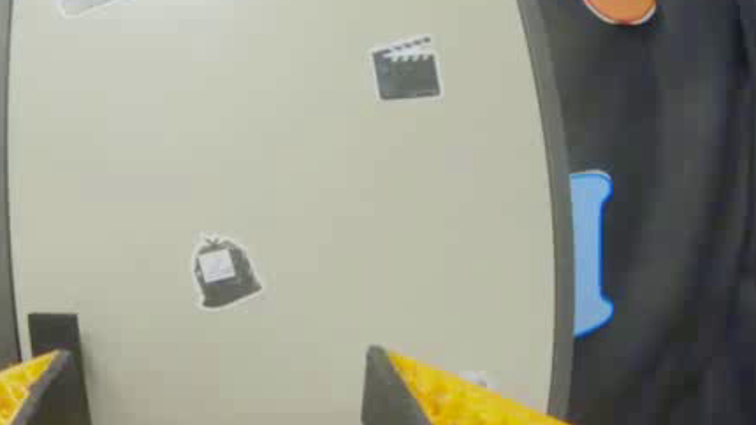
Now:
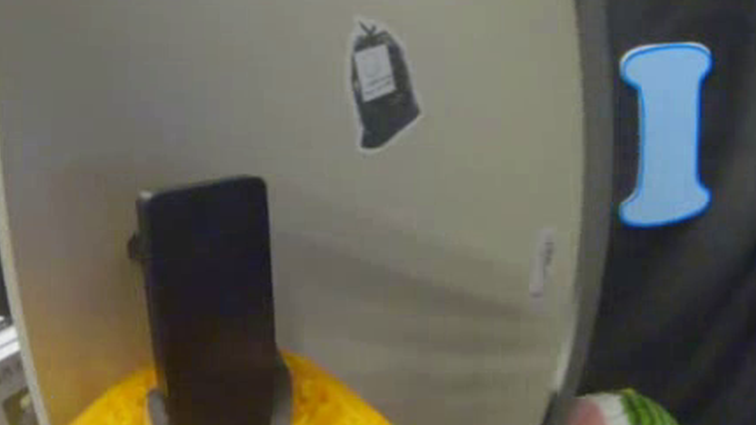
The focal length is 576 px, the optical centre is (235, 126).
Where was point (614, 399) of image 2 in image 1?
out of view
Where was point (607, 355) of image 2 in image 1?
out of view
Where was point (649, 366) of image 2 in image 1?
out of view
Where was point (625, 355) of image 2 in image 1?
out of view
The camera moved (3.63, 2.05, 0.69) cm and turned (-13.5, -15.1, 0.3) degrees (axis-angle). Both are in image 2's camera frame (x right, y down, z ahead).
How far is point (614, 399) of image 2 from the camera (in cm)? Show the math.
Same point in image 1: out of view, so can't triangulate
Estimated depth ≈ 56.2 cm
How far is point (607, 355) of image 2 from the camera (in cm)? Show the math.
Same point in image 1: out of view, so can't triangulate
Estimated depth ≈ 73.1 cm
